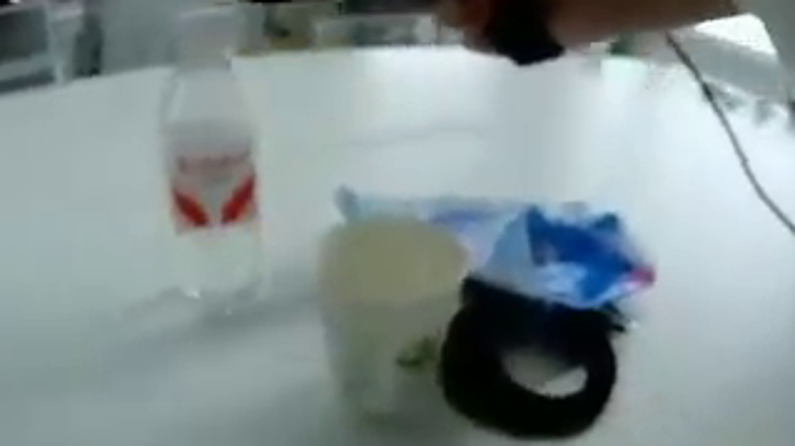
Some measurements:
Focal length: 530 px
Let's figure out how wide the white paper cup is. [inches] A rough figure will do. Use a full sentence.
In reality, the white paper cup is 2 inches wide.

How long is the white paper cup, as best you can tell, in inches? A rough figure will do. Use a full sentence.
At full length, the white paper cup measures close to 4 inches.

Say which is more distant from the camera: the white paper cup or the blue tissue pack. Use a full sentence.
Ranking the white paper cup and the blue tissue pack by depth, the farther comes out as the blue tissue pack.

